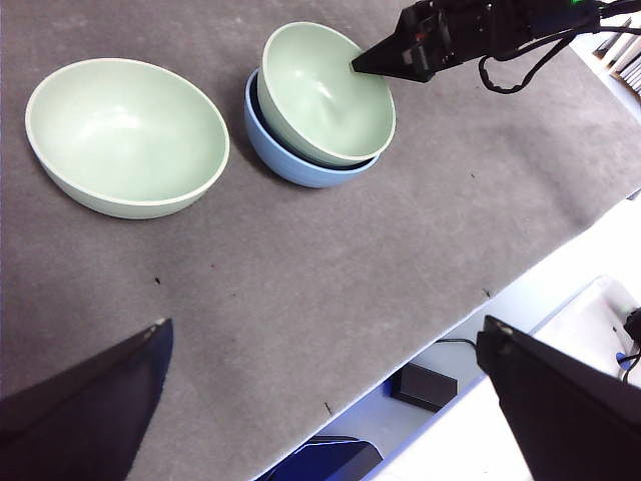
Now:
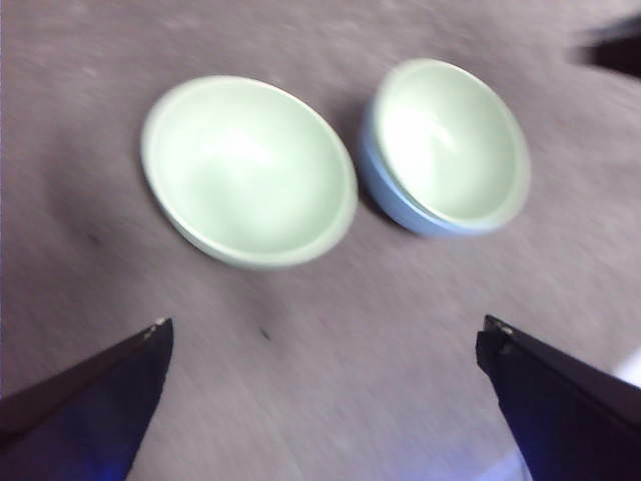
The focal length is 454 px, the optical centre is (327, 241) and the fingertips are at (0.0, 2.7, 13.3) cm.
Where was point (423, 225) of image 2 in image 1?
[310, 176]
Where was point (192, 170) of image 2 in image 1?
[78, 142]
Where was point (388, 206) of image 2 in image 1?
[276, 165]
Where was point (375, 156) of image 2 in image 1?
[259, 119]
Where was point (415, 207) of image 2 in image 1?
[302, 161]
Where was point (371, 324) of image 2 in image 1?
[263, 268]
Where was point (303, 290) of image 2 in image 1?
[195, 241]
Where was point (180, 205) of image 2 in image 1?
[69, 172]
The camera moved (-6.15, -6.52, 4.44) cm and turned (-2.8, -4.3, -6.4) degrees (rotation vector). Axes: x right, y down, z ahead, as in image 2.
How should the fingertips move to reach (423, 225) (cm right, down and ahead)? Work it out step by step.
Match in image 1: (310, 176)
Lens distortion: small
Corrected for the turn = (310, 176) rotated by (2.8, 4.3, 6.4) degrees = (353, 154)
Shift in y = 154 - 225 = -71 px
Pixels from centre = 154 - 241 = -87 px
Depth = (focal length * move down - pixels from centre * move ahead) / shift = (454 * (-6.52) - (-87) * 4.44) / (-71) = (-2960.08 - (-386.28)) / (-71) = -2573.8 / (-71) = 36.3 cm
Right of the camera = (x - centre x) * depth / focal length = (423 - 327) * 36.3 / 454 = 7.7 cm
Down from the camera = (y - centre y) * depth / focal length = (225 - 241) * 36.3 / 454 = -1.3 cm
Offset = (right, down, depth) - fingertips = (7.7, -1.3, 36.3) - (0.0, 2.7, 13.3) = (7.7, -4.0, 23.0) cm
If I closed now, would that point be between the fingertips? no
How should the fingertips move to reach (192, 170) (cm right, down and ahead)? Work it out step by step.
Match in image 1: (78, 142)
Lens distortion: small
Corrected for the turn = (78, 142) rotated by (2.8, 4.3, 6.4) degrees = (131, 98)
Shift in y = 98 - 170 = -72 px
Pixels from centre = 98 - 241 = -143 px
Depth = (focal length * move down - pixels from centre * move ahead) / shift = (454 * (-6.52) - (-143) * 4.44) / (-72) = (-2960.08 - (-634.92)) / (-72) = -2325.16 / (-72) = 32.3 cm
Right of the camera = (x - centre x) * depth / focal length = (192 - 327) * 32.3 / 454 = -9.6 cm
Down from the camera = (y - centre y) * depth / focal length = (170 - 241) * 32.3 / 454 = -5.1 cm
Offset = (right, down, depth) - fingertips = (-9.6, -5.1, 32.3) - (0.0, 2.7, 13.3) = (-9.6, -7.8, 19.0) cm
If I closed now, would that point be between the fingertips? no
